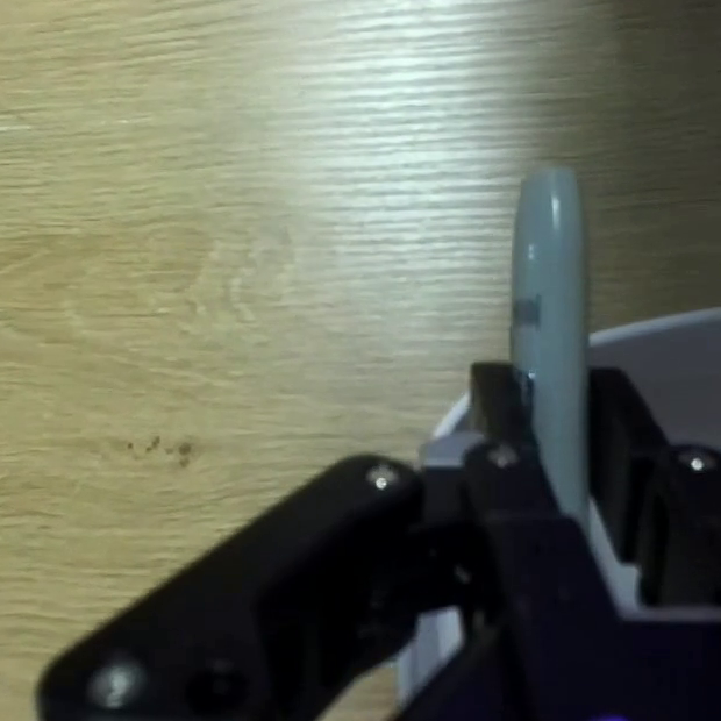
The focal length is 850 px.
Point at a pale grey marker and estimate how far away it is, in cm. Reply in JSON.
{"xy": [552, 261], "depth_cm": 17.3}
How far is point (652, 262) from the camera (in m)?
0.27
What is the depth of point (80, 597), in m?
0.27
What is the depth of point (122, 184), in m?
0.29
